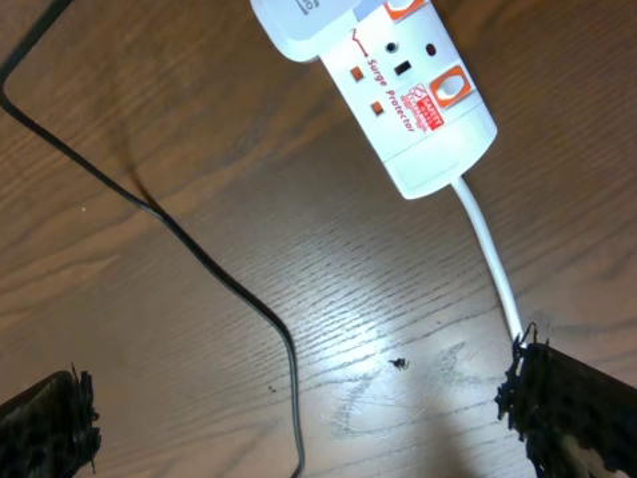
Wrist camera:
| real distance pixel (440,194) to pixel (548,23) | 113 mm. |
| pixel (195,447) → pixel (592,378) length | 369 mm. |
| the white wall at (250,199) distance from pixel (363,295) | Can't see any white wall. |
